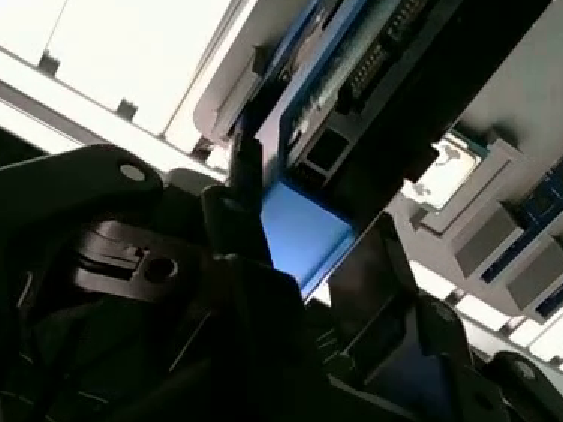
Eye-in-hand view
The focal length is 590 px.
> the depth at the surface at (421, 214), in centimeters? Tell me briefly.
About 28.8 cm from the camera.
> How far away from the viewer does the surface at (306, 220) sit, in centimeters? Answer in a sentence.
The surface at (306, 220) sits about 12.5 cm away.
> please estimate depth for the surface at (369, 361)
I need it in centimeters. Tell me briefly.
Somewhere near 12.3 cm.
